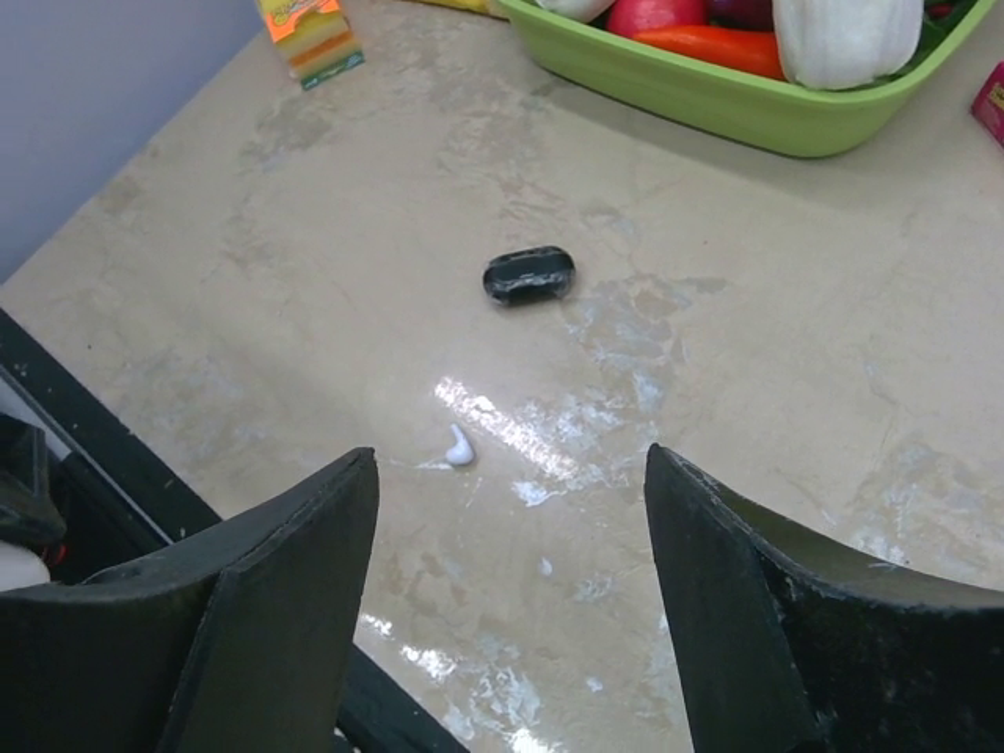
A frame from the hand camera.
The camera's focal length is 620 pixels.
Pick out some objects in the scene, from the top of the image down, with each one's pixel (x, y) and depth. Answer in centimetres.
yellow orange box: [316, 38]; 58.0 cm
white pumpkin: [822, 44]; 35.7 cm
orange carrot: [753, 52]; 41.3 cm
green plastic basin: [747, 109]; 42.1 cm
black glossy object: [532, 275]; 43.4 cm
black glossy object: [29, 518]; 15.0 cm

